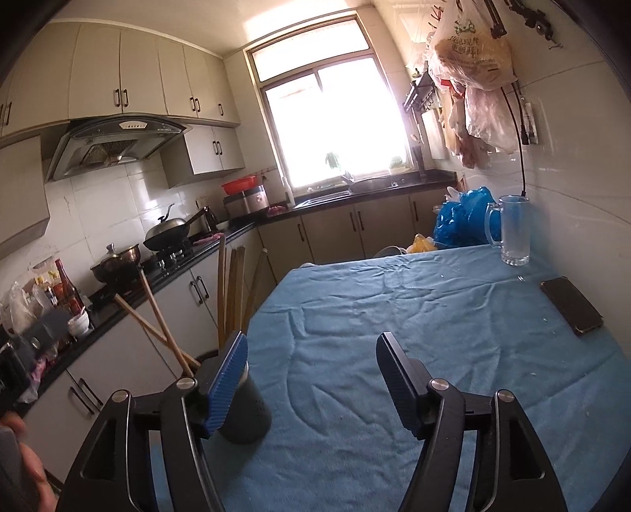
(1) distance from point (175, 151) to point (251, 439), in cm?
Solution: Estimated: 185.6 centimeters.
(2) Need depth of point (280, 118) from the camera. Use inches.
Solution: 76.5 inches from the camera.
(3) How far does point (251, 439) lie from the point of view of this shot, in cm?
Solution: Estimated at 23.2 centimeters.
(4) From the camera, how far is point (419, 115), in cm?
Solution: I'd say 141.0 centimeters.
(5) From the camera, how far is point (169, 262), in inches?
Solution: About 44.1 inches.
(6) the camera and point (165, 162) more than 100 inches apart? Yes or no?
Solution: no
